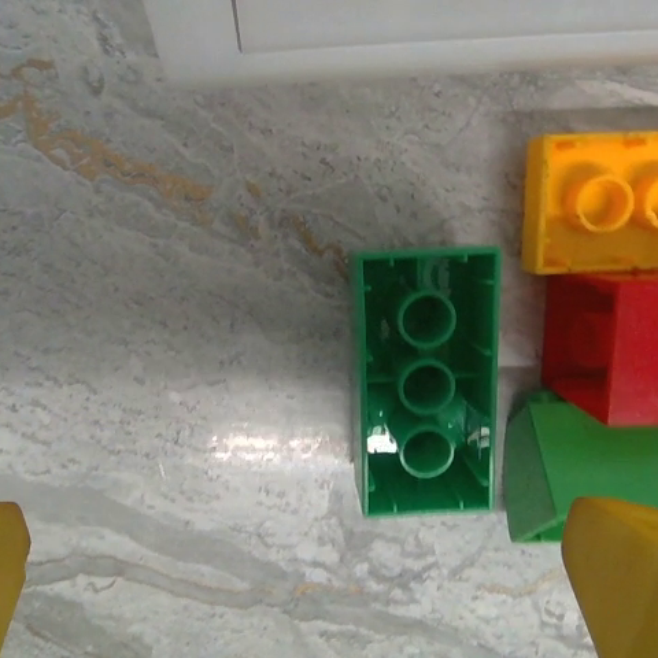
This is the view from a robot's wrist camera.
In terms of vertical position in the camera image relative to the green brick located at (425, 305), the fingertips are further down.
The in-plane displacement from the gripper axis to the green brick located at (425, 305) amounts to 1 in to the right and 1 in up.
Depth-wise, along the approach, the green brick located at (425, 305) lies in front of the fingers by 2 in.
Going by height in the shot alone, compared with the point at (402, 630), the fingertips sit higher.
